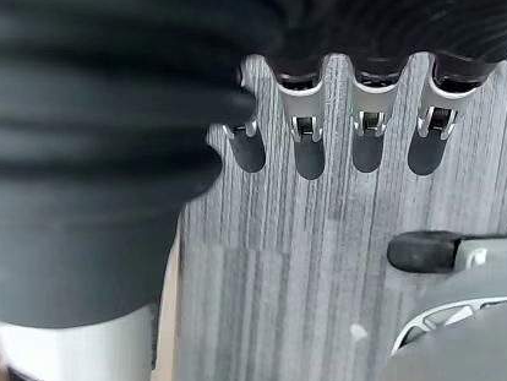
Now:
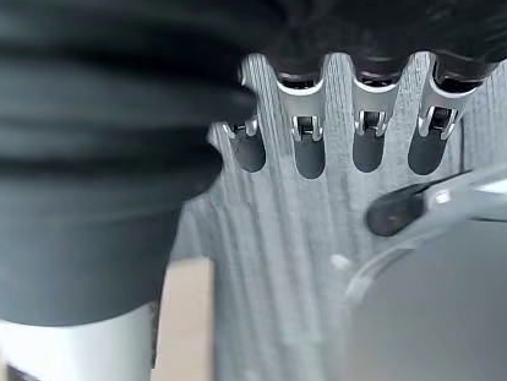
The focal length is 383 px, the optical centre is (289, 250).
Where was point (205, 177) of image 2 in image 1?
on the gripper
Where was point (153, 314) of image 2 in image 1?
on the gripper
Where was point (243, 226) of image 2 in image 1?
[266, 268]
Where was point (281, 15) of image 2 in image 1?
on the gripper
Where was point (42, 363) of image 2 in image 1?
on the gripper
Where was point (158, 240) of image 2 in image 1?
on the gripper
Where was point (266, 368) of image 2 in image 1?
out of view
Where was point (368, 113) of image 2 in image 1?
on the gripper
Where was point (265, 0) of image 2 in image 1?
on the gripper
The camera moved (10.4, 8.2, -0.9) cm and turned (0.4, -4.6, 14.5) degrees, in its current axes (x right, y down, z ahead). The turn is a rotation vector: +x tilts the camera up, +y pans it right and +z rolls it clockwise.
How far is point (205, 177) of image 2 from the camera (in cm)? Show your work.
Same point in image 1: it moves with the camera, so can't triangulate
Depth ≈ 6.3 cm
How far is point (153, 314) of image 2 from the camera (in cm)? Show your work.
Same point in image 1: it moves with the camera, so can't triangulate
Depth ≈ 7.2 cm
